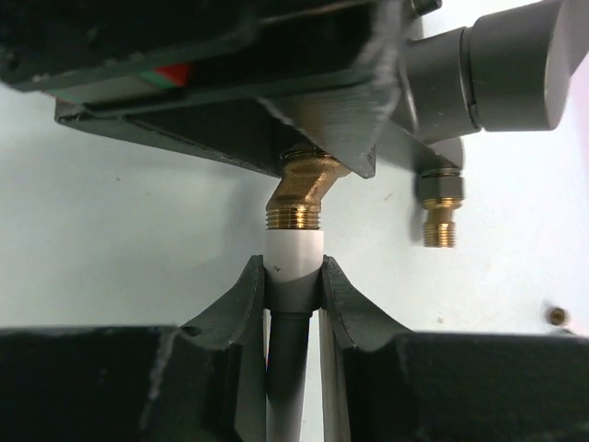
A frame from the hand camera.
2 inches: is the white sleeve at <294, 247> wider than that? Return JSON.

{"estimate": false}

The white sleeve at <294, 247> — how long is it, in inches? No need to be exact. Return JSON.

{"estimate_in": 1}

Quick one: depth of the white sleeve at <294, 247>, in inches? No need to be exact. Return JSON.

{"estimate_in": 5}

